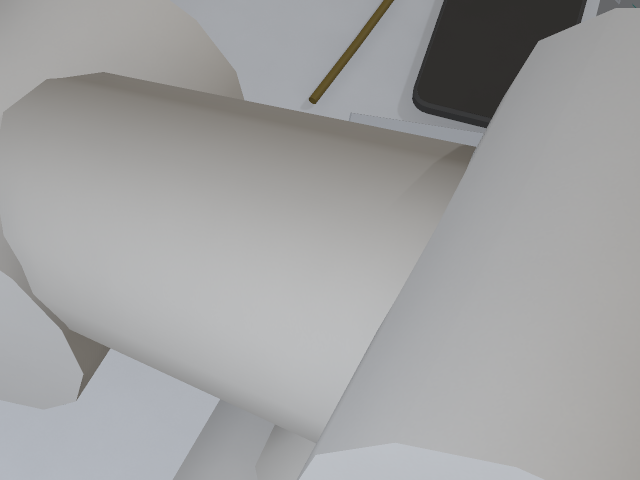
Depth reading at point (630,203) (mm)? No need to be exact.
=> 300 mm
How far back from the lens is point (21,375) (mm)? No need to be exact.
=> 531 mm
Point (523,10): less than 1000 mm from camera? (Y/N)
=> Y
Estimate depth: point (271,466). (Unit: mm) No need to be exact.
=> 427 mm
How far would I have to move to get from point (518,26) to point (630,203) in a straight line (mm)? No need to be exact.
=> 535 mm
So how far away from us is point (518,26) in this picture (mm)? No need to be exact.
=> 822 mm
